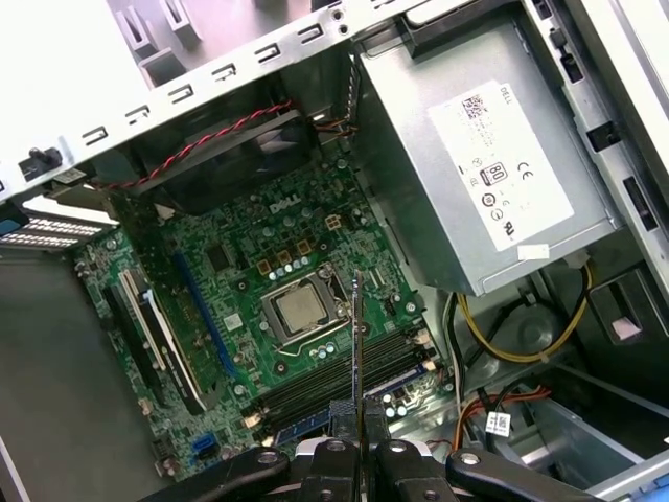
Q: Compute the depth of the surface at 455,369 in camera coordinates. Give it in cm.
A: I'd say 33.4 cm.
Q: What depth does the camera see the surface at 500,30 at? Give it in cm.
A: Approximately 20.5 cm.
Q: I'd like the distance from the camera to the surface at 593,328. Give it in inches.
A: The depth is 11.9 in.
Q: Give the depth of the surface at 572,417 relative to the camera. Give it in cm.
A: Estimated at 26.6 cm.
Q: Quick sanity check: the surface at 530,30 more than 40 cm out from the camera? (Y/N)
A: N.
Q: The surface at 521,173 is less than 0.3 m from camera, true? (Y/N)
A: Y.
